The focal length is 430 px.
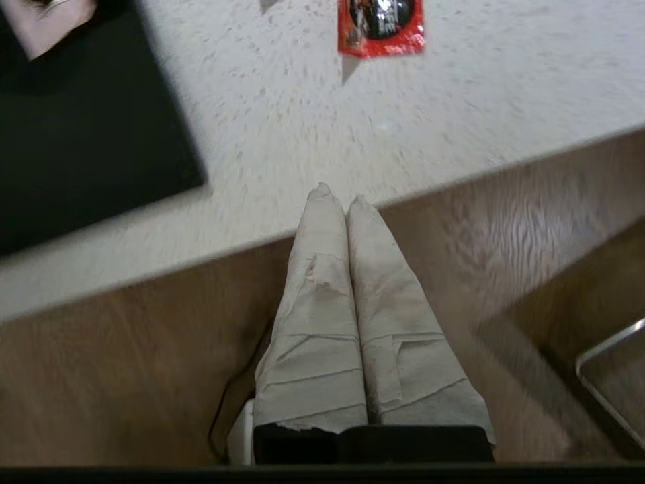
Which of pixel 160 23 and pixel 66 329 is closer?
pixel 160 23

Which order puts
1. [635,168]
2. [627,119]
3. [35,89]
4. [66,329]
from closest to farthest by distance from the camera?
[627,119] → [35,89] → [635,168] → [66,329]

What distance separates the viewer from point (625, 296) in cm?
106.6

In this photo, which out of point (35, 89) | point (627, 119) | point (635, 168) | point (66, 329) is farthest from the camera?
point (66, 329)

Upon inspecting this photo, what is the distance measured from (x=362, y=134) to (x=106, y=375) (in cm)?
133.8

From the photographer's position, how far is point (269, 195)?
1.036 ft

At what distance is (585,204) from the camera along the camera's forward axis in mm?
1035

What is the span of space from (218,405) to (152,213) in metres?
1.084

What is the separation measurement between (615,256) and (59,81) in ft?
3.821

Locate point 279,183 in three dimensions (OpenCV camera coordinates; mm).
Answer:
(-31, -41, 313)

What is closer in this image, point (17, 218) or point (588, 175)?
point (17, 218)

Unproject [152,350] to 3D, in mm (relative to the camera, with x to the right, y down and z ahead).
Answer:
(-506, 324, 1270)

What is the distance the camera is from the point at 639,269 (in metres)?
1.048

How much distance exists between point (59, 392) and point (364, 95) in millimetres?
1508

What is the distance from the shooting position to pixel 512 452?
121.8 centimetres

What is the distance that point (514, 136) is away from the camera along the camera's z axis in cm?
28.2

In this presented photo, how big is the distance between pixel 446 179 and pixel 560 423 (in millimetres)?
1167

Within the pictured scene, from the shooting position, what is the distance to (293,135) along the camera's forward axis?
305 mm

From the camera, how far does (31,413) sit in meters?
1.397

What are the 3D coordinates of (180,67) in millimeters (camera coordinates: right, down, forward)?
(-103, -125, 310)

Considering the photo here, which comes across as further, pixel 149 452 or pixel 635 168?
pixel 149 452

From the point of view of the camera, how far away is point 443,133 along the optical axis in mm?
288

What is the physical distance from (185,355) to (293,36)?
1142mm
